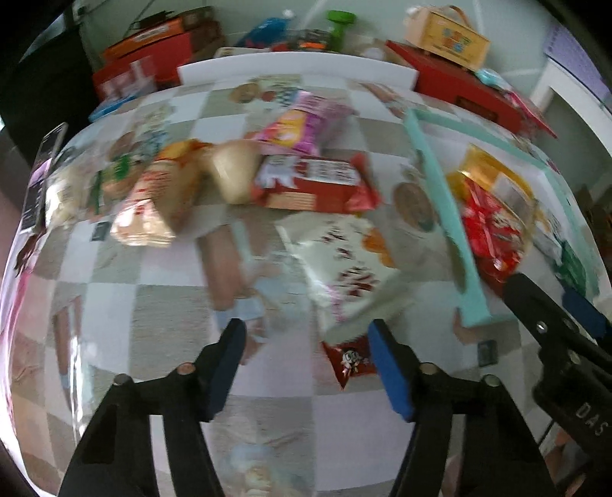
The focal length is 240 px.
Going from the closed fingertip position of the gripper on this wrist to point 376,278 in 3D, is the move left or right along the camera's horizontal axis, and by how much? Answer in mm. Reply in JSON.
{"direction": "right", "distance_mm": 40}

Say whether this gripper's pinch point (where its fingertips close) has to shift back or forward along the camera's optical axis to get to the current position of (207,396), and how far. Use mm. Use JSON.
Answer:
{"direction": "back", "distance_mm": 67}

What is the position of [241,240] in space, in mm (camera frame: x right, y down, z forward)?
(-44, -16, 157)

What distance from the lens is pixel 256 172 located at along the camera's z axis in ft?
0.51

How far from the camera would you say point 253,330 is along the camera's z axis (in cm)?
13.4

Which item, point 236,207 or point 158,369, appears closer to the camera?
point 158,369

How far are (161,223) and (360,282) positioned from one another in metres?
0.12

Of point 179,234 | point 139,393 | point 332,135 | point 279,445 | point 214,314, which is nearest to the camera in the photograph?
point 139,393

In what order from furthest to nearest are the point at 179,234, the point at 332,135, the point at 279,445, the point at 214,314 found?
the point at 332,135
the point at 179,234
the point at 214,314
the point at 279,445

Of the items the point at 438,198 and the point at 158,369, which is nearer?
the point at 158,369

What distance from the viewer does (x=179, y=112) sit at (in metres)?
0.22

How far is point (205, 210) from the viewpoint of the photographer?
16.6 cm

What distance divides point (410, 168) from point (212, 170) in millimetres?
178

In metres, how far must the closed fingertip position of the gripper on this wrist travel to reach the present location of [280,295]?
0.02

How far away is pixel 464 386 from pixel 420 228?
0.13 m

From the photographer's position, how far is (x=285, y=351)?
13.0cm

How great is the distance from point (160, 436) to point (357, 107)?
0.37 m

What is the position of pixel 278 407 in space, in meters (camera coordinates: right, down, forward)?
(-0.015, 0.082, 0.116)

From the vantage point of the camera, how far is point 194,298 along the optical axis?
139 mm

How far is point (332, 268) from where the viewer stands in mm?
132

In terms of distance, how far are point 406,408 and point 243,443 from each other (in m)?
0.10

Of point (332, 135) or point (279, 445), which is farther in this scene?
point (332, 135)

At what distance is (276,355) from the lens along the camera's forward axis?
0.13 metres

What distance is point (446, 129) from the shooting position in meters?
0.22

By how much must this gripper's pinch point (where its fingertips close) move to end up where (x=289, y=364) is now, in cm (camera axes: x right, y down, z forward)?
(-0.9, 2.3, -0.4)

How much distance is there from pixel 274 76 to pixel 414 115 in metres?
0.20

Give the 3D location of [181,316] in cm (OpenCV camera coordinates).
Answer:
(-7.9, 3.4, 13.3)
